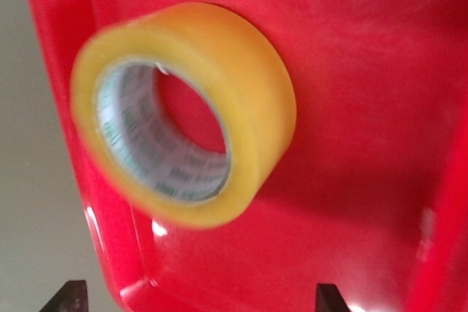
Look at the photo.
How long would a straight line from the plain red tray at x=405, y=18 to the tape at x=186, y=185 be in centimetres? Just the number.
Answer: 14.1
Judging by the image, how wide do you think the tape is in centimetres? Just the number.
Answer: 11.9
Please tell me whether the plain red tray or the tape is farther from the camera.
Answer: tape
